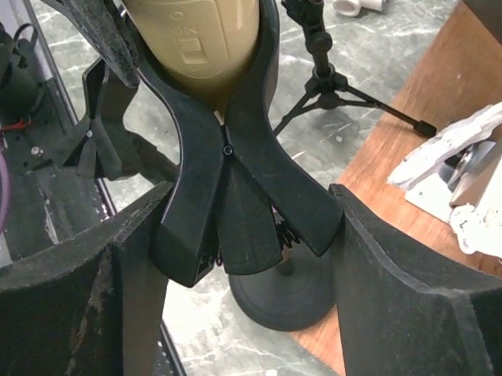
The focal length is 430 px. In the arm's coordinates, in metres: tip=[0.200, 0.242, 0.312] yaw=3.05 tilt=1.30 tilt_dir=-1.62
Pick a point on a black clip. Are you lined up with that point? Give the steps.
Black clip: at (236, 189)
Where the gripper would land, going straight down: (251, 191)
Gap right in the picture: about 0.002 m
Gap up in the picture: about -0.009 m
Picture right, in the arm's axes = (cos(yaw), sin(yaw)) = (cos(3.05), sin(3.05)) = (-0.996, 0.091)
Picture up, in the arm's axes = (-sin(yaw), cos(yaw)) = (-0.091, -0.996)
Move = gap right * picture right + gap up * picture up = 0.002 * (-0.996, 0.091) + (-0.009) * (-0.091, -0.996) = (-0.001, 0.009) m
Goal = tip + move = (0.200, 0.242) + (-0.001, 0.009) = (0.199, 0.251) m
Length of the move = sqrt((-0.001)^2 + 0.009^2) = 0.009 m
Lined up (within 0.02 m)? 0.009 < 0.02, so yes
